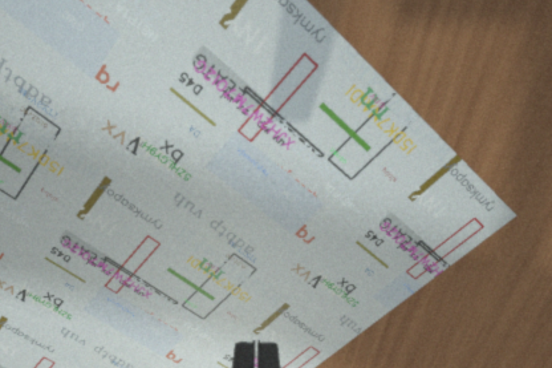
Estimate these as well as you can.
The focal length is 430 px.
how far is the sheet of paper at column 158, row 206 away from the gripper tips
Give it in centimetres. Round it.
7
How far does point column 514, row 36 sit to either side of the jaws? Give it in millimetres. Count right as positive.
87
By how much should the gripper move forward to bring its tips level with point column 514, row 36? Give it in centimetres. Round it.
6
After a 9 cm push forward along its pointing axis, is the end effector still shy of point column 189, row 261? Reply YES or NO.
NO
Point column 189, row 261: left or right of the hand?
left
